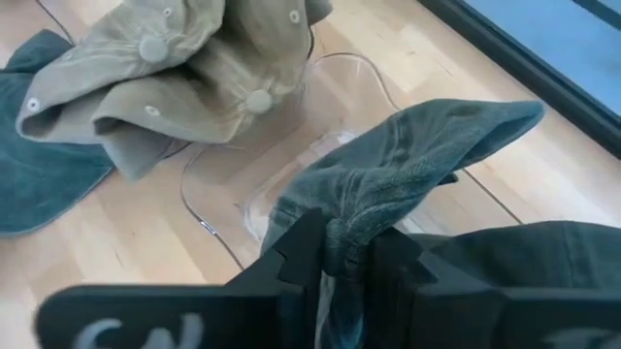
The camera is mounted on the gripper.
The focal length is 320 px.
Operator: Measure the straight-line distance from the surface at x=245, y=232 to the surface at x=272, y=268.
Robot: 25.7 centimetres
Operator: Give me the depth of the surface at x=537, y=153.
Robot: 31.5 centimetres
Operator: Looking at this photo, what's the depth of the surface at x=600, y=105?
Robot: 31.0 centimetres
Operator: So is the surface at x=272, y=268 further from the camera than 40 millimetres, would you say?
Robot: yes
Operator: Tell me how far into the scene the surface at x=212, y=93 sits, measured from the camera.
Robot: 22.0 centimetres
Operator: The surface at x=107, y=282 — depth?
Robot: 30.7 centimetres
